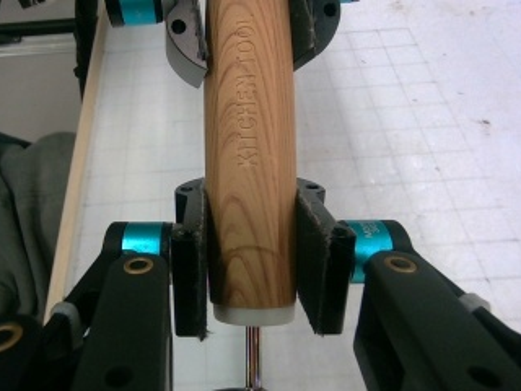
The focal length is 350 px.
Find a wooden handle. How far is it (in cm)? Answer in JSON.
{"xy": [249, 80], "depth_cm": 8.9}
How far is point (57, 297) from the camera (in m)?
0.19
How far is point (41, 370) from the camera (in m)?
0.05
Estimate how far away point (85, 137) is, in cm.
24.3
